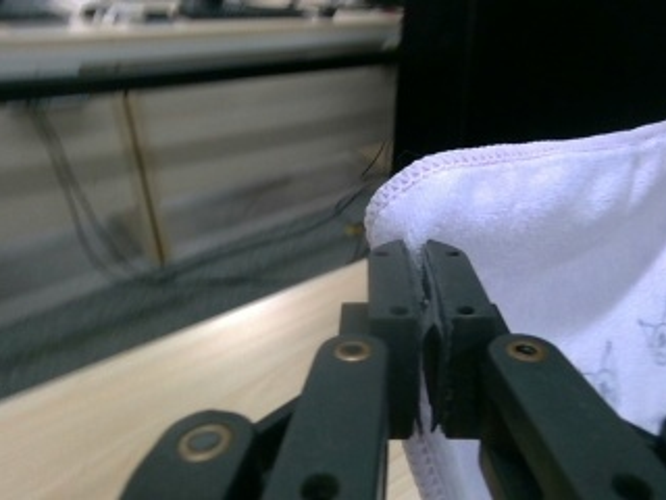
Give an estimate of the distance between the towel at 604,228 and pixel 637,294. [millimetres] 38 millimetres
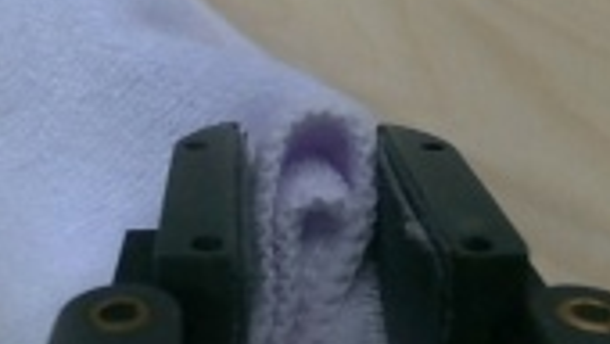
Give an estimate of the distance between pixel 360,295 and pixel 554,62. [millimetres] 89 millimetres
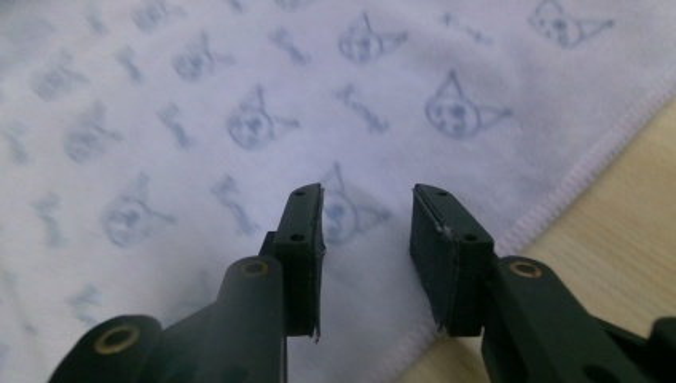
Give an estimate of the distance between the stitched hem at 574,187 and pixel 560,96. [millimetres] 40 millimetres
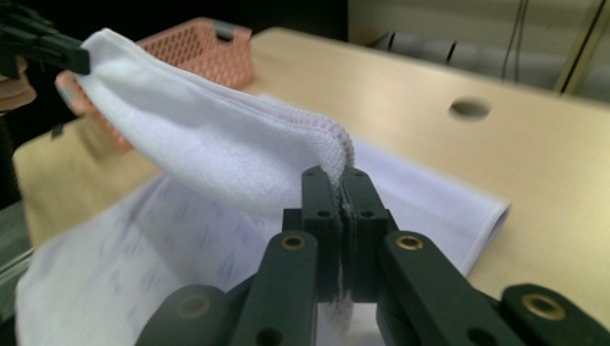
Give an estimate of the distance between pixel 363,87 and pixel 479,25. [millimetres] 1144 millimetres
